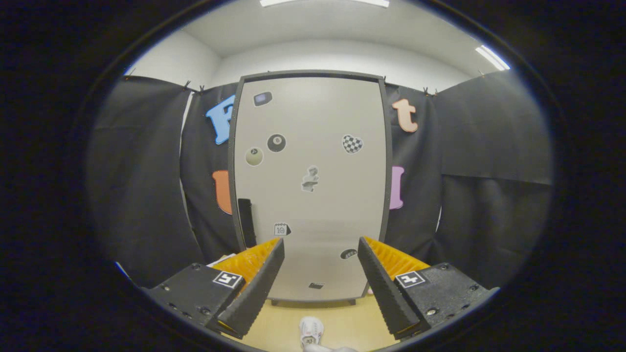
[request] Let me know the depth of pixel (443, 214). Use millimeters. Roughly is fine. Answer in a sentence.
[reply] It's about 849mm away.
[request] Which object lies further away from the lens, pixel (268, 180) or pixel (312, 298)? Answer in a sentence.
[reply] Pixel (312, 298) is further.
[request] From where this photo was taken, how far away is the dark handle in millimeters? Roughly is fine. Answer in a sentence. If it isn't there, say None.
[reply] That's 331mm.
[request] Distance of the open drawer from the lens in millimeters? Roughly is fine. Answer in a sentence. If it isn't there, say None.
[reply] None
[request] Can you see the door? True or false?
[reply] true
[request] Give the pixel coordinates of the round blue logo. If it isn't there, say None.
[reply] None
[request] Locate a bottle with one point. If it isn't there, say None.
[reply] None
